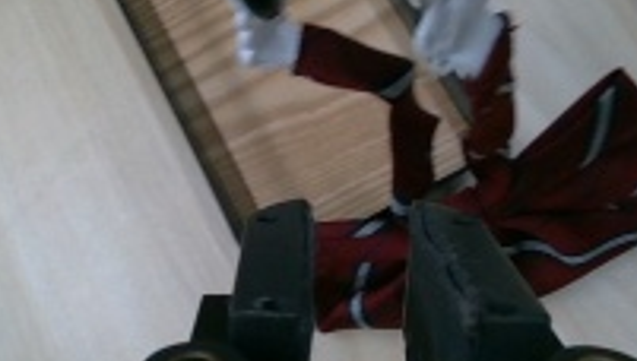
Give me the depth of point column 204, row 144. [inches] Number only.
10.9

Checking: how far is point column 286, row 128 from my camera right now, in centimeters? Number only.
27.4

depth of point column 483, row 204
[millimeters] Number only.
219

